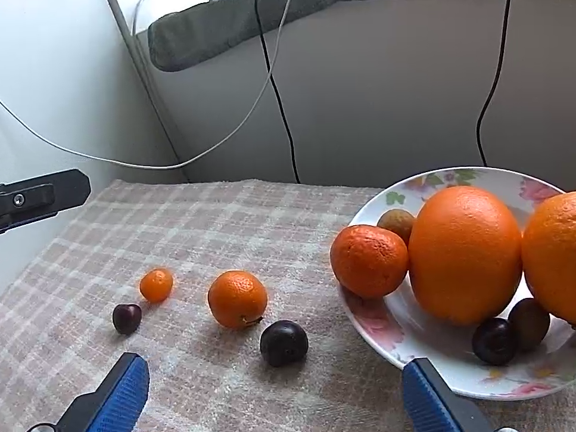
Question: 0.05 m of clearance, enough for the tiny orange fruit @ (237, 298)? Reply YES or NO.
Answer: YES

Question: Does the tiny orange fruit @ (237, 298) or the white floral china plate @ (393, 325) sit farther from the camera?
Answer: The tiny orange fruit is farther.

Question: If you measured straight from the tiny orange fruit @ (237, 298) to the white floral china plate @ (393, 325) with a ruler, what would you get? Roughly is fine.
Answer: My estimate is 0.09 m.

